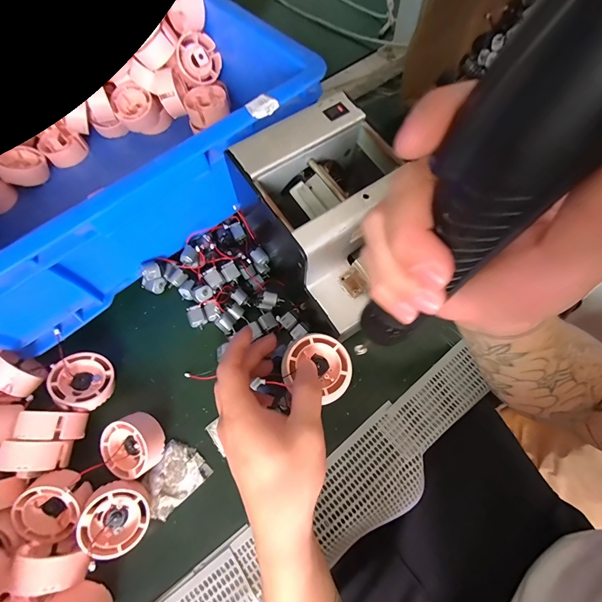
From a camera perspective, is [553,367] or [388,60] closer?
[553,367]

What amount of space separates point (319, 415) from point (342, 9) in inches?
28.23

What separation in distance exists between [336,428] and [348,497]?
64 millimetres

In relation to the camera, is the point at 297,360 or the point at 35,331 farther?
the point at 35,331

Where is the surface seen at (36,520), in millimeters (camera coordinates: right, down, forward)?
(-237, 196, 286)

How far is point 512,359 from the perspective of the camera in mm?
224

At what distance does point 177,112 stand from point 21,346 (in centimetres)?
33.1

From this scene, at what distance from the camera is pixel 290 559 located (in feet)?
0.670

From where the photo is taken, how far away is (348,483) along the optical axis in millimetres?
318

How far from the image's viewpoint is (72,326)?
0.338 meters

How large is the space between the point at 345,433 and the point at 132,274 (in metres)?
0.289

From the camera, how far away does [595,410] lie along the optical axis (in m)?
0.275

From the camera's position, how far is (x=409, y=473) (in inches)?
12.93

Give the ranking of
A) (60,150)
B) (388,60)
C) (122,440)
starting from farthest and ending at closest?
(388,60) → (60,150) → (122,440)

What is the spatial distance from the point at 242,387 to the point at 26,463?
8.50 inches

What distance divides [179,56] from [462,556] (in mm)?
693

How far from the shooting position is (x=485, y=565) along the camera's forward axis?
0.360 metres

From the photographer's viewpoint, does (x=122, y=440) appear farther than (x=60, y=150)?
No

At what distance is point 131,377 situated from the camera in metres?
0.357

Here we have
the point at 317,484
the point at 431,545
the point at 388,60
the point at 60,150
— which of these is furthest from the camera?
the point at 388,60

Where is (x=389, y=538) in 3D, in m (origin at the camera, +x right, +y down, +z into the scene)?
(0.108, 0.291, 0.391)

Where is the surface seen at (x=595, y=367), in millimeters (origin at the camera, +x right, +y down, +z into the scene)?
(233, 53, 253)

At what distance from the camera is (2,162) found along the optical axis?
0.400 meters
